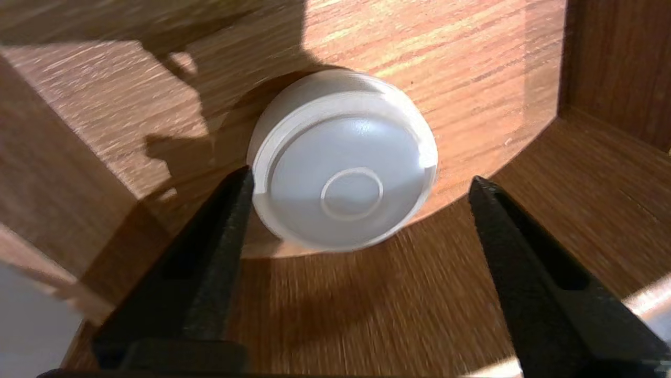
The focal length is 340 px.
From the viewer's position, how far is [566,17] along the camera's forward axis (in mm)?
174

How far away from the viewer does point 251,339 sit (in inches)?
7.49

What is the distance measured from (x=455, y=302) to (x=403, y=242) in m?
0.053

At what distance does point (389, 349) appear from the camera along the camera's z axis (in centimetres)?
17.8

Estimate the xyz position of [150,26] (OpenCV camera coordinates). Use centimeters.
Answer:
(-7.9, -7.1, 14.5)

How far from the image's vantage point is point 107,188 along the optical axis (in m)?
0.170

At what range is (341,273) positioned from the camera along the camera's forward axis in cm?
22.2

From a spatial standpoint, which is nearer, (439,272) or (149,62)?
(149,62)

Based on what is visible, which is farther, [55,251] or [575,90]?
[575,90]

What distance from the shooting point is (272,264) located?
230 millimetres

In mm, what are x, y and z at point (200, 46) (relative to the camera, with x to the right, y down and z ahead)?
(-61, -66, 153)

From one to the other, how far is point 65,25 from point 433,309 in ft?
0.709

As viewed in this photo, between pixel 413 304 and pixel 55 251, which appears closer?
pixel 55 251

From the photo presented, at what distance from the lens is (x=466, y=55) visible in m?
0.177

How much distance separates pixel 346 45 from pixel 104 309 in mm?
160

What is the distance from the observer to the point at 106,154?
0.173 meters

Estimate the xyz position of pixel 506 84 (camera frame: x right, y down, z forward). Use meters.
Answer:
(0.095, -0.061, 0.191)

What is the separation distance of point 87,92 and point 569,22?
23.8 cm

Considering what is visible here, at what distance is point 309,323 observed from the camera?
19.7 cm

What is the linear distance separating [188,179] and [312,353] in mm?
116

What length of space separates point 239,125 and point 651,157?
200 mm
